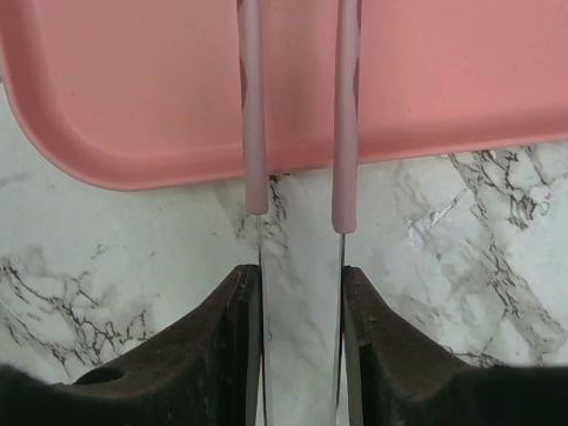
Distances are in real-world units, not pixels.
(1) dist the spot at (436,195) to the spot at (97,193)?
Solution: 0.119 metres.
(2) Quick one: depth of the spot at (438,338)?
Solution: 0.193 metres.
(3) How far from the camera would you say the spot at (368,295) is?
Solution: 0.114 metres.
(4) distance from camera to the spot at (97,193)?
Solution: 0.180 metres.
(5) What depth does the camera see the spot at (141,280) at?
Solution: 0.187 metres.
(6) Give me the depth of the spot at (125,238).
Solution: 0.183 metres.
